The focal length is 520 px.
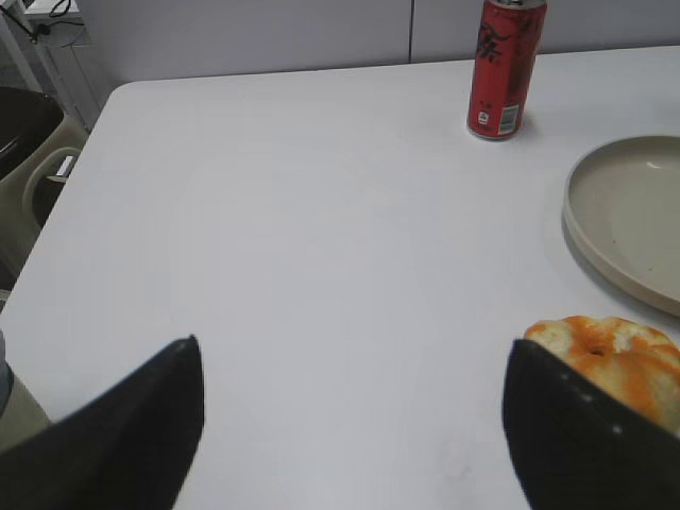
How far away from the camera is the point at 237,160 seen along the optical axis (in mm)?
541

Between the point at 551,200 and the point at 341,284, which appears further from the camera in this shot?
the point at 551,200

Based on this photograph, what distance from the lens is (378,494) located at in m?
0.318

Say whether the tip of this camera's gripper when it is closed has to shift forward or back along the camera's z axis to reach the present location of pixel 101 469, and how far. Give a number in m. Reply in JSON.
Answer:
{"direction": "back", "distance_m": 0.046}

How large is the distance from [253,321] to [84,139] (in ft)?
1.926

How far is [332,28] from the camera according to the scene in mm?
631

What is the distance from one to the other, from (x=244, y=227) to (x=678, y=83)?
51.1 cm

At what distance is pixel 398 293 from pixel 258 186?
185 mm

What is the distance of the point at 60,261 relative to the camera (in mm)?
459

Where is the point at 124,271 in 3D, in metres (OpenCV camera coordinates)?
(-0.183, 0.029, 0.447)

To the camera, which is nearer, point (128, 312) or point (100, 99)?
point (128, 312)

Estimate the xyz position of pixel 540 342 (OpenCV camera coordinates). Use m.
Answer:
(0.136, 0.071, 0.358)

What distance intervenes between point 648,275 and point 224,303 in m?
0.337

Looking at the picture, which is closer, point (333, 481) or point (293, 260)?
point (333, 481)

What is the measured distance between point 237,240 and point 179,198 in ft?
0.285

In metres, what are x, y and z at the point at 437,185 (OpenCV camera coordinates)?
(0.093, -0.050, 0.502)

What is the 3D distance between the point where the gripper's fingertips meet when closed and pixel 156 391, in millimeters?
44

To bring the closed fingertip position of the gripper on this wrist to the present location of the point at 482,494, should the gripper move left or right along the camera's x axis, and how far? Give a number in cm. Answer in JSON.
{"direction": "right", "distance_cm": 8.4}

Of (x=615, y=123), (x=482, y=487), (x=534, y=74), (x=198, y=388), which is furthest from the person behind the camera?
(x=534, y=74)

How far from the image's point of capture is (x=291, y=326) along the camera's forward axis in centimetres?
40.1

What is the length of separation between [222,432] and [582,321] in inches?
10.39

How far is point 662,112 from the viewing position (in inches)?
22.06

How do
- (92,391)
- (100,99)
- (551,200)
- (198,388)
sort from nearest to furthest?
(198,388), (92,391), (551,200), (100,99)

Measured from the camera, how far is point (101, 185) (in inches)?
20.73

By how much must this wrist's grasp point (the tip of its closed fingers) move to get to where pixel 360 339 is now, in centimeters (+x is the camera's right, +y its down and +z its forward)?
(1.3, 4.5, 27.1)

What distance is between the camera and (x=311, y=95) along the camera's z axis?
2.033 feet

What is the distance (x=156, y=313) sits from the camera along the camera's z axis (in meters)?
0.415
